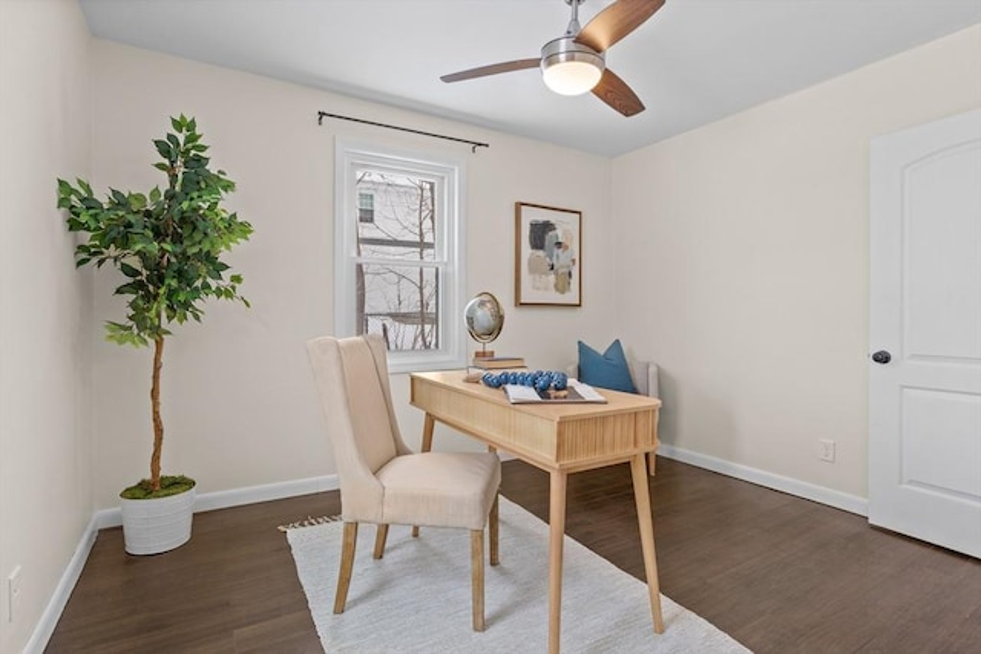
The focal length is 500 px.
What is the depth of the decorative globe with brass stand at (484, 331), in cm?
227.9
